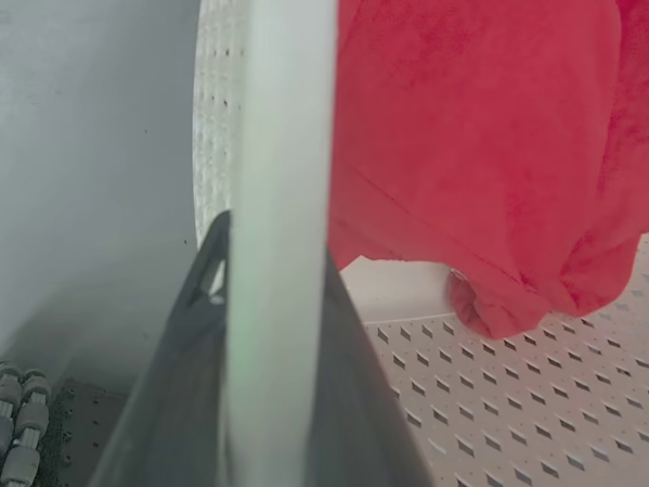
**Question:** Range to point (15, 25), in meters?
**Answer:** ~0.336 m

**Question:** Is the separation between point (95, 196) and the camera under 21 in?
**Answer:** yes

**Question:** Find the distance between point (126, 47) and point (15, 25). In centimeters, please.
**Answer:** ~7.6 cm

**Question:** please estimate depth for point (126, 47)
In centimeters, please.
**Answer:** ~36.8 cm

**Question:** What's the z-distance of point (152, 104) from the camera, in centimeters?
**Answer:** ~39.1 cm

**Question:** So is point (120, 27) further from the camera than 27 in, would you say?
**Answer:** no

